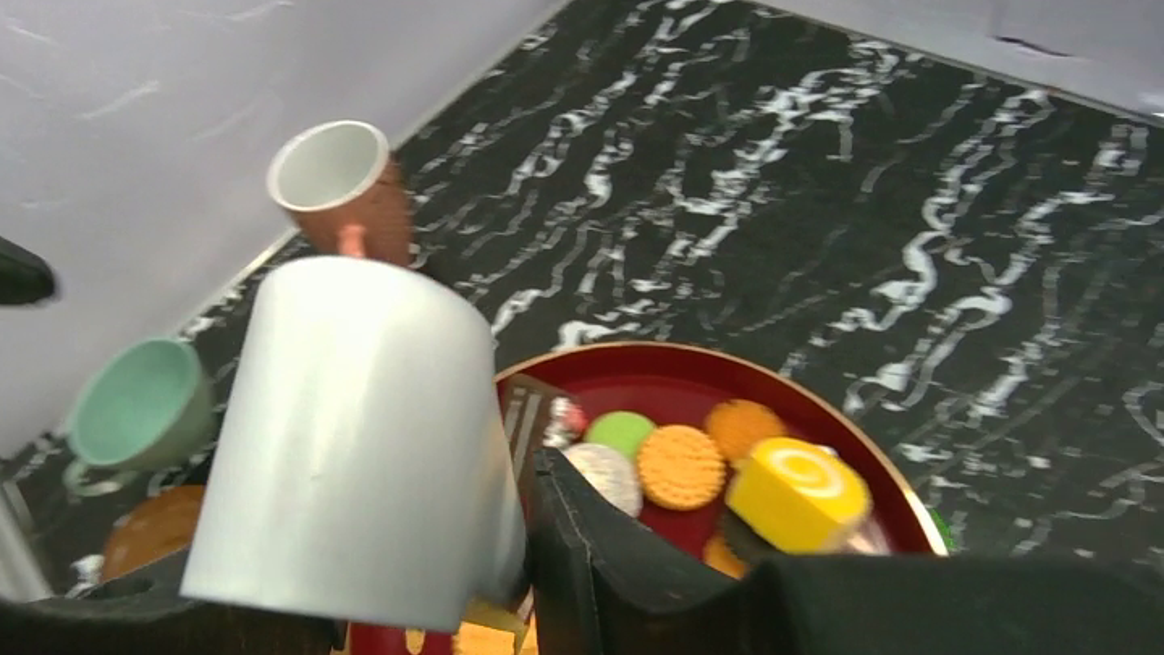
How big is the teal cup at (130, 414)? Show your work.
Real size ~ 9.6 cm
Edge pixels: (68, 441), (209, 381)
Size in pixels = sqrt((209 - 68)**2 + (441 - 381)**2) = 153 px
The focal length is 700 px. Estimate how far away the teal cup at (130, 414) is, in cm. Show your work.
Depth = focal length * real size / size in pixels = 700 * 9.6 / 153 = 43.9 cm
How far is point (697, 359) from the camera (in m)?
0.413
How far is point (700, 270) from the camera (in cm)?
47.1
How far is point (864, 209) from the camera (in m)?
0.464
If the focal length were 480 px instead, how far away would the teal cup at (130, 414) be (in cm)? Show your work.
Depth = focal length * real size / size in pixels = 480 * 9.6 / 153 = 30.1 cm
